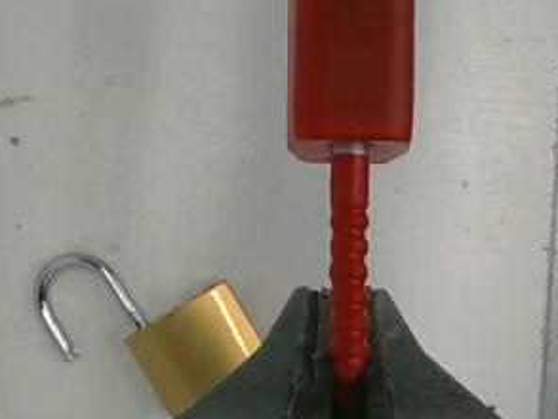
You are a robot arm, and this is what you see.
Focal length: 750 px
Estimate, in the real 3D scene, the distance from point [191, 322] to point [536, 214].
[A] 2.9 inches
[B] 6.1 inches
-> B
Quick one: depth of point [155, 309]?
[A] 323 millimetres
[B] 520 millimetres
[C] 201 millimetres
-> A
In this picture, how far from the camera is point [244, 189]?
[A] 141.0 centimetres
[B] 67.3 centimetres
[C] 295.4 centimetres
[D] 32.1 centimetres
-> D
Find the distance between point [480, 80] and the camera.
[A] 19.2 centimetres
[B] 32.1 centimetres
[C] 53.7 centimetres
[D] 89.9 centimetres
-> B
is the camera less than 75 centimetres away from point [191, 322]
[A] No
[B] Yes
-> B
